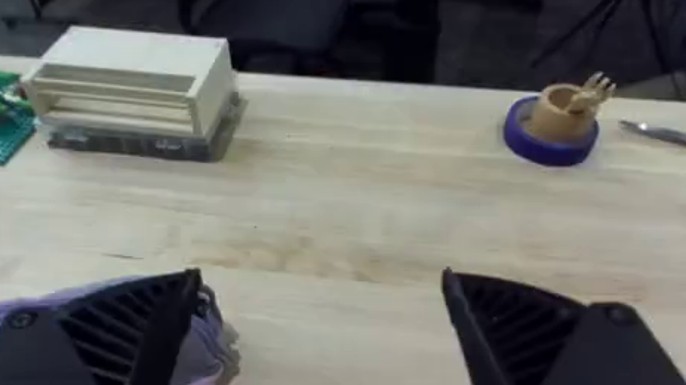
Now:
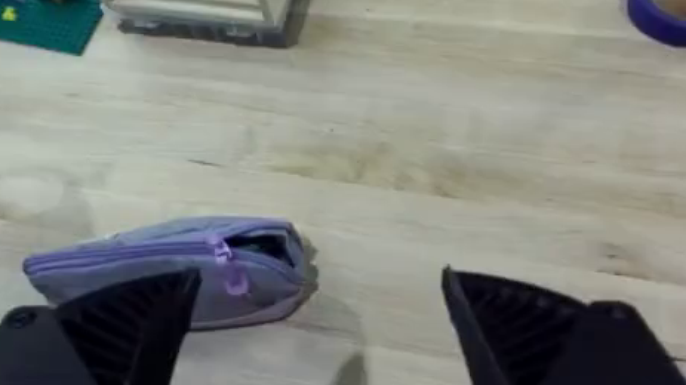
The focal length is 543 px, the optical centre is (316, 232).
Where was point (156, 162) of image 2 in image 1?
[70, 256]
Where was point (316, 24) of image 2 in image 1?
[240, 145]
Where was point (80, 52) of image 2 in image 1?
[3, 163]
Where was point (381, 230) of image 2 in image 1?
[304, 313]
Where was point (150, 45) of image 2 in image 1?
[77, 158]
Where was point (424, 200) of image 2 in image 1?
[346, 286]
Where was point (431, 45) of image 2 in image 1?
[345, 162]
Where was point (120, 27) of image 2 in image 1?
[50, 143]
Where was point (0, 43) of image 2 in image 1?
out of view
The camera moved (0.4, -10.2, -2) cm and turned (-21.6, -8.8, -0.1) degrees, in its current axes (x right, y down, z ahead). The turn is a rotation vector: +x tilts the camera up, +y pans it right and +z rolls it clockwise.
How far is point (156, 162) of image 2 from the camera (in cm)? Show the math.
In image 1: (70, 256)
Lens distortion: small
Corrected for the turn = (70, 256) rotated by (21.6, 8.8, 0.1) degrees = (155, 48)
Shift in y = 48 - 162 = -114 px
Pixels from centre = 48 - 232 = -184 px
Depth = (focal length * move down - pixels from centre * move ahead) / shift = (543 * (-10.2) - (-184) * (-2)) / (-114) = (-5538.6 - 368) / (-114) = -5906.6 / (-114) = 51.8 cm
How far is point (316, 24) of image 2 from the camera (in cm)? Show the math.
In image 1: (240, 145)
Lens distortion: small
Corrected for the turn = (240, 145) rotated by (21.6, 8.8, 0.1) degrees = (320, -89)
Shift in y = -89 - 24 = -113 px
Pixels from centre = -89 - 232 = -321 px
Depth = (focal length * move down - pixels from centre * move ahead) / shift = (543 * (-10.2) - (-321) * (-2)) / (-113) = (-5538.6 - 642) / (-113) = -6180.6 / (-113) = 54.7 cm
